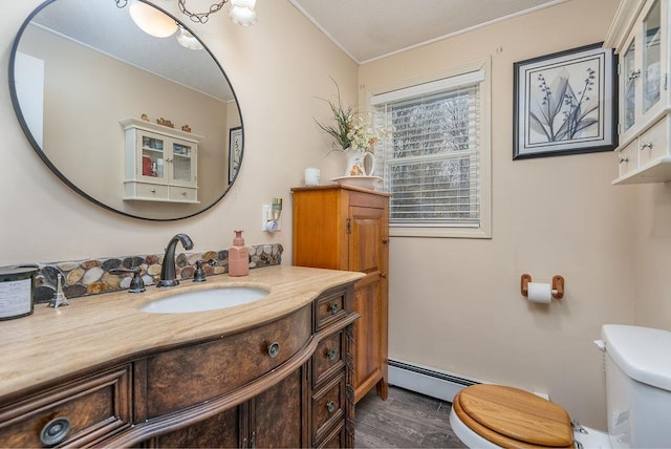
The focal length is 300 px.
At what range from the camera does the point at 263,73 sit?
1.65 metres

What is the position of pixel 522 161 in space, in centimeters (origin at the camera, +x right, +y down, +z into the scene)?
(116, -39, 189)

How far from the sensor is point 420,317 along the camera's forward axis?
7.25ft

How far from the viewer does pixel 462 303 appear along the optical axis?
81.0 inches

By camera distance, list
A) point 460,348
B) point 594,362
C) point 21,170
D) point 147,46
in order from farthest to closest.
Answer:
point 460,348
point 594,362
point 147,46
point 21,170

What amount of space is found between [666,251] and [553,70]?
45.6 inches

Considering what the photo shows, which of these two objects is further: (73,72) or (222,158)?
(222,158)

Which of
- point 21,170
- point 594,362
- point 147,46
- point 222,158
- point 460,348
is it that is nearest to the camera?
point 21,170

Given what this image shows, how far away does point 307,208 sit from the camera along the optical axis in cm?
175

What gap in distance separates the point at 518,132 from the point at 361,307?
145 centimetres

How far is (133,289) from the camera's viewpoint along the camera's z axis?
1034 millimetres

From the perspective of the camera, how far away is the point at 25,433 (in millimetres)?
476

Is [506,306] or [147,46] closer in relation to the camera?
[147,46]

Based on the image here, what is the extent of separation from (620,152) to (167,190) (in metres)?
1.95

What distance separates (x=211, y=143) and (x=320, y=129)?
886mm

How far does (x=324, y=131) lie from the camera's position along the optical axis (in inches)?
83.7

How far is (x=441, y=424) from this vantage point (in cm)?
184

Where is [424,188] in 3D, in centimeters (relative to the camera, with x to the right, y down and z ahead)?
(66, -27, 225)

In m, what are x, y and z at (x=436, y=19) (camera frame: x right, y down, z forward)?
(0.65, -1.33, 1.97)

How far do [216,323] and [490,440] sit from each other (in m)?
1.09

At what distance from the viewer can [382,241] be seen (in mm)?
2041

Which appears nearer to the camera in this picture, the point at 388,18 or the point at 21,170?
the point at 21,170

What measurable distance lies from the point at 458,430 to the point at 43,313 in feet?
4.80
